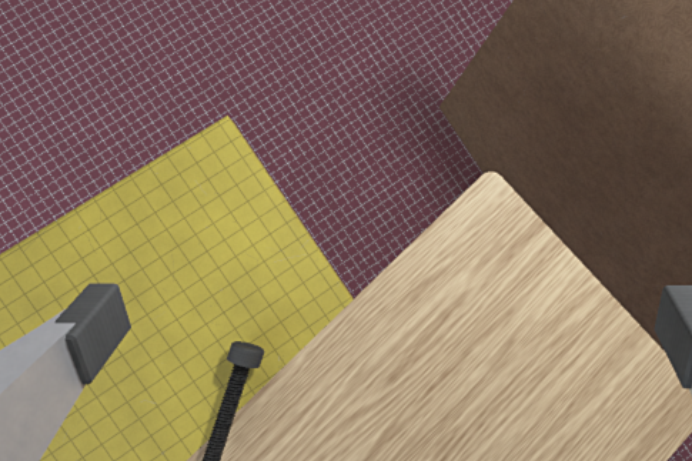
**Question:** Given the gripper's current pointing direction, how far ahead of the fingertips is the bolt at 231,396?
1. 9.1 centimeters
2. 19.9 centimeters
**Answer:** 2

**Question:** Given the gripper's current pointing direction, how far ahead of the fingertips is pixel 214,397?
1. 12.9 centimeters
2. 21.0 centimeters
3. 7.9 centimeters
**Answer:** 2

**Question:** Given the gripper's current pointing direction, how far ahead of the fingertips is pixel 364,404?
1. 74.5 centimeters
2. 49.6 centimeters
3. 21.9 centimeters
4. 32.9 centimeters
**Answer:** 3

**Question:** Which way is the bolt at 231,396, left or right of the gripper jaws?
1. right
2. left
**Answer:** 2

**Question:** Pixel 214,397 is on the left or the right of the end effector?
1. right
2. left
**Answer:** 2

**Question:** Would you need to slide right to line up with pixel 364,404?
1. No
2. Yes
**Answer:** 1

